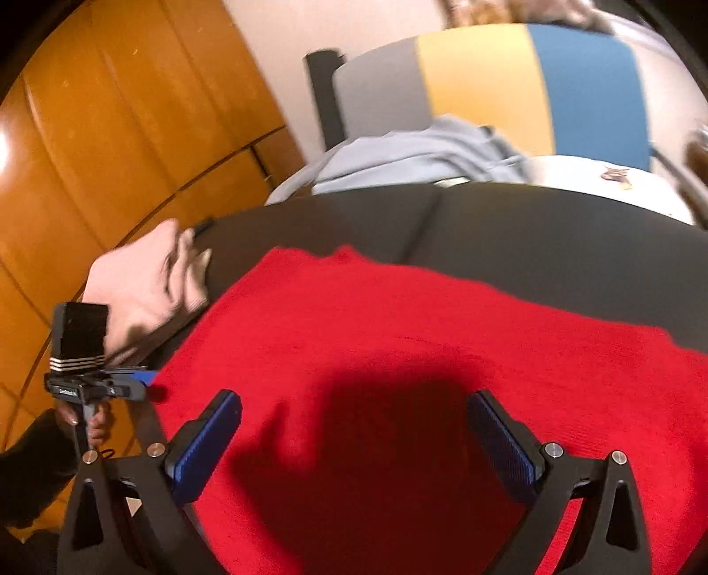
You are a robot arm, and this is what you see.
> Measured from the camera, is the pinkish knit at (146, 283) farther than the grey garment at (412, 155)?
no
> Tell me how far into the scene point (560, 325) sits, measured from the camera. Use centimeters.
Its depth is about 15.0 cm.
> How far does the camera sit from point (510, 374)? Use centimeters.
Roughly 13.2 cm from the viewpoint.
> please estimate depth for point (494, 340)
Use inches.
It's roughly 5.7 in from the lens.
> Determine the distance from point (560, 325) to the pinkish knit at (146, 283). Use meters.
Roughly 0.485 m in a straight line.
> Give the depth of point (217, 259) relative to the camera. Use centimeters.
52.5 cm.
